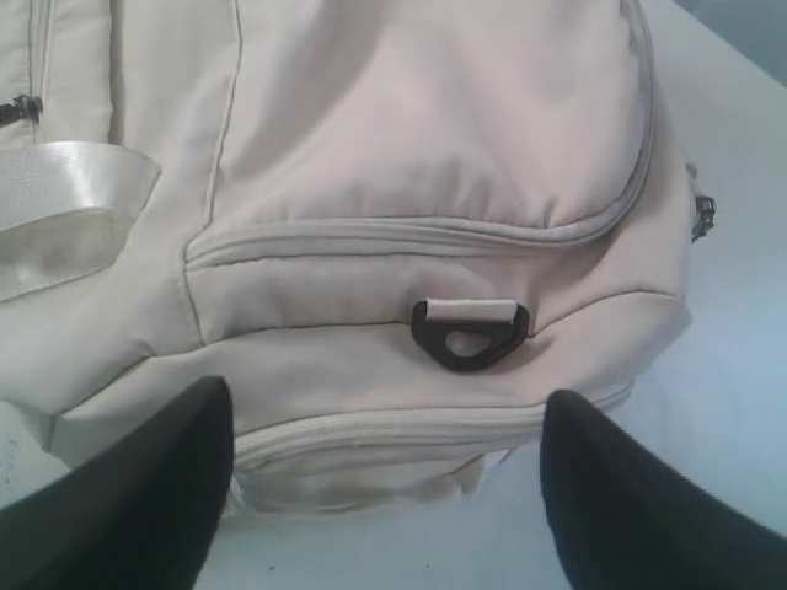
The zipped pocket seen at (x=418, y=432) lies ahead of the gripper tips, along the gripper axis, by 0.103 metres.
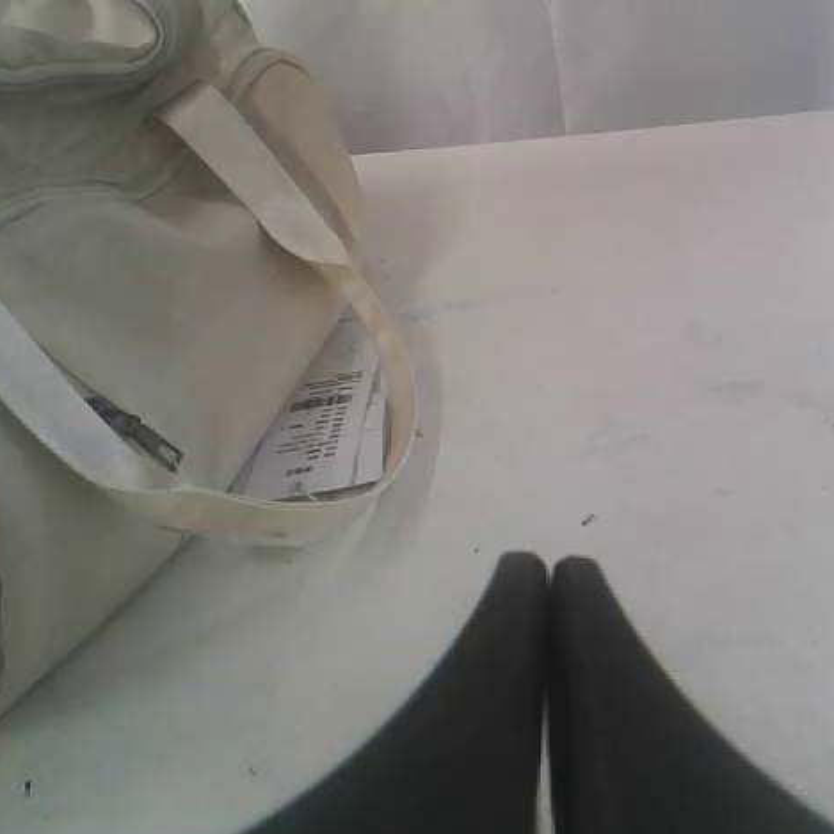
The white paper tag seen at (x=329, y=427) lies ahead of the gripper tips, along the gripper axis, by 0.282 metres.
